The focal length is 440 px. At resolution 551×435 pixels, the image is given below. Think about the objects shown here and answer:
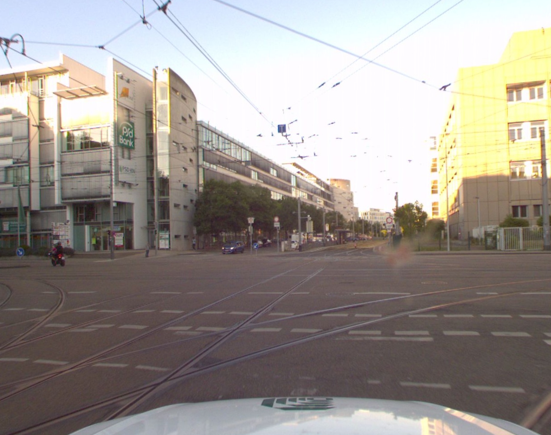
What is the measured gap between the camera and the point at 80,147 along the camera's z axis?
196 feet

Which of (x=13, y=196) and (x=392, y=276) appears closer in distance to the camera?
(x=392, y=276)

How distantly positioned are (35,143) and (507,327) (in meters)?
68.8

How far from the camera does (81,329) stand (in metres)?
8.36

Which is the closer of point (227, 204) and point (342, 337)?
point (342, 337)

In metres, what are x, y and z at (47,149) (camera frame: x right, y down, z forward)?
(-32.35, -9.47, 63.78)

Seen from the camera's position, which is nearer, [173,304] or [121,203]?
[173,304]

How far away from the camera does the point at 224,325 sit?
8.04 metres

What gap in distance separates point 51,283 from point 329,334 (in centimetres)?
1546

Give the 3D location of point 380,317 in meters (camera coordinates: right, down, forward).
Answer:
(2.06, 1.94, 8.44)

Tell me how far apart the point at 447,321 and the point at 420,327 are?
2.34 feet

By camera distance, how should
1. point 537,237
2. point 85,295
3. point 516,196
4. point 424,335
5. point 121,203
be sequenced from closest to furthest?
1. point 424,335
2. point 85,295
3. point 537,237
4. point 516,196
5. point 121,203

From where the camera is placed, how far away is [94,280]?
19.8m

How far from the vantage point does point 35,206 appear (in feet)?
206

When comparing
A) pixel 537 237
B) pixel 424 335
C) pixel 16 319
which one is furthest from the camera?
pixel 537 237

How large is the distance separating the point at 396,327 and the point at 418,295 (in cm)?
421

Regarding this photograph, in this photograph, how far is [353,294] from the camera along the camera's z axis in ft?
39.7

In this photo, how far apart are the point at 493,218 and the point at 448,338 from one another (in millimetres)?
50993

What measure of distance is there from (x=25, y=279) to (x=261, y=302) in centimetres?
1562

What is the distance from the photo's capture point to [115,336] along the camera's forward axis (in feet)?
24.3

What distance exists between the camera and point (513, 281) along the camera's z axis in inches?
551

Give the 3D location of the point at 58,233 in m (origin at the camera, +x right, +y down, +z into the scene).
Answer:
(-24.93, 1.88, 51.36)

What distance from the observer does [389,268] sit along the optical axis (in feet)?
71.9
